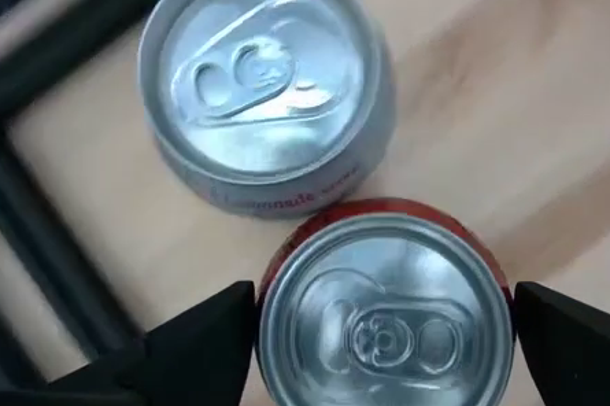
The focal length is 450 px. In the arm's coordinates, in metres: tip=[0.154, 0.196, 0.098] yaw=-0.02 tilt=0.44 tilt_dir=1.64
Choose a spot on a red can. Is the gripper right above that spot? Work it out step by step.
Red can: pixel (385, 333)
Where the gripper would land: (386, 303)
Error right in the picture ≈ -0.001 m
Error up in the picture ≈ -0.005 m
Picture right, in the arm's axes = (cos(yaw), sin(yaw)) = (cos(-0.02), sin(-0.02)) = (1.000, -0.020)
Picture up, in the arm's axes = (-sin(yaw), cos(yaw)) = (0.020, 1.000)
Move = error right · picture right + error up · picture up = -0.001 · (1.000, -0.020) + (-0.005) · (0.020, 1.000) = (-0.001, -0.005) m
New position = tip + move = (0.154, 0.196) + (-0.001, -0.005) = (0.153, 0.191) m
Length of the move = √((-0.001)² + (-0.005)²) = 0.005 m
Lined up (within 0.02 m)? 0.005 < 0.02, so yes
